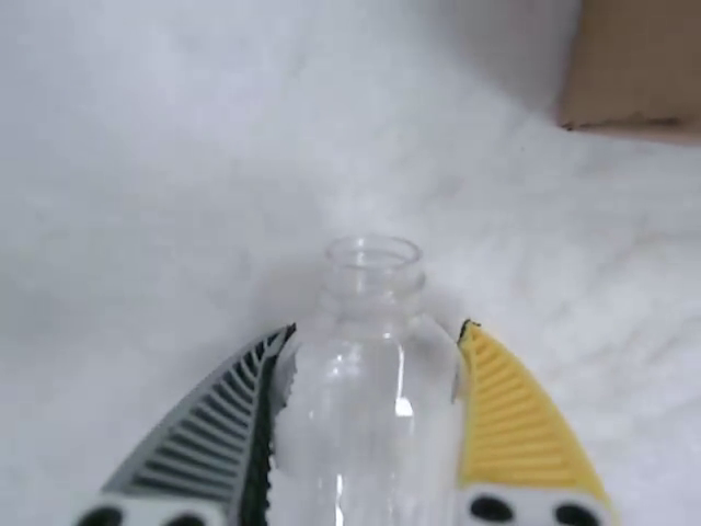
Can you tell how far the surface at 576,68 is from the camera, in centimetres? Tell me briefly. -> Estimated at 11.2 cm.
Compute the depth of the surface at 681,289 in camera coordinates. In centimetres, please. Answer in a sentence. -> The surface at 681,289 sits about 12.9 cm away.
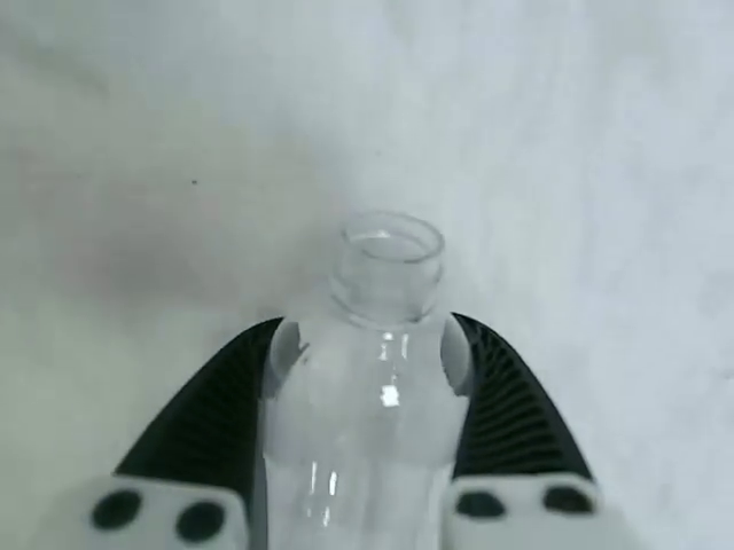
Can you tell how far the surface at 491,91 is from the camera, in centimetres? Tell me briefly. -> Estimated at 12.6 cm.
Compute the depth of the surface at 494,455 in camera coordinates. In centimetres, please. Answer in a sentence. -> The surface at 494,455 sits about 9.0 cm away.
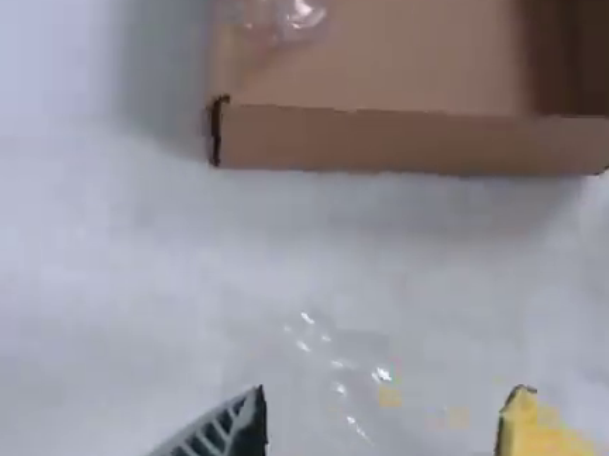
Can you tell how far the cardboard box at 425,131 is from the camera, in centimetres? Tell me briefly. -> Estimated at 20.3 cm.
Compute the depth of the surface at 27,35 in camera coordinates. In centimetres, please. Answer in a sentence. -> The surface at 27,35 sits about 23.3 cm away.
